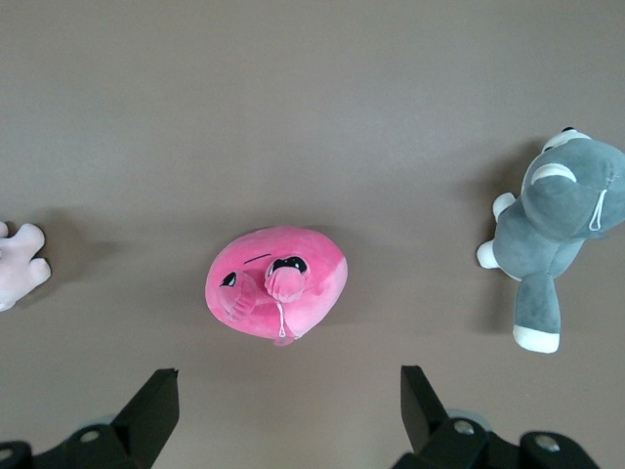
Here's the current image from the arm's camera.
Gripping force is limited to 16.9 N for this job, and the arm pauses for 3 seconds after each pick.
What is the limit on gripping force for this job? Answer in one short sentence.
The gripping force is limited to 16.9 N.
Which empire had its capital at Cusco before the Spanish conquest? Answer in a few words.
The Inca Empire
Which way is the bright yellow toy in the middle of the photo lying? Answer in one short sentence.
The toy in the middle is pink, not yellow.
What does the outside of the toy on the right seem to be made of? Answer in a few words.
Soft plush fabric
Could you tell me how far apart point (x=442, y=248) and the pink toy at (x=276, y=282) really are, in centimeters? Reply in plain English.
Approximately 28.9 centimetres.
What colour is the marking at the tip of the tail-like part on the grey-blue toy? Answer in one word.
White
